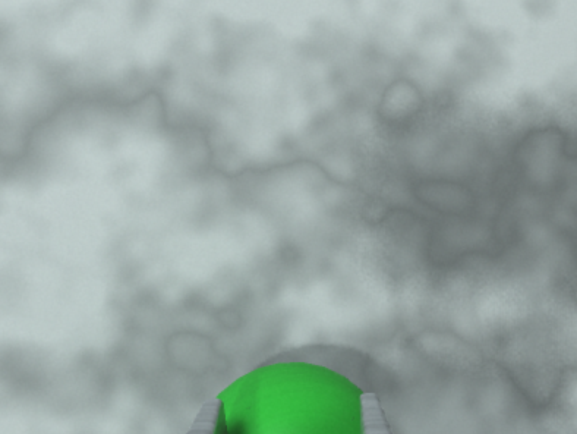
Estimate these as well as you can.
From where the picture was taken, the spot at pixel (464, 10) is about 17.2 cm away.
From where the picture was taken, the spot at pixel (106, 305) is about 16.3 cm away.
From where the picture was taken, the spot at pixel (188, 52) is about 16.4 cm away.
From where the picture was taken, the spot at pixel (276, 230) is about 16.8 cm away.
From where the picture was taken, the spot at pixel (445, 150) is about 17.3 cm away.
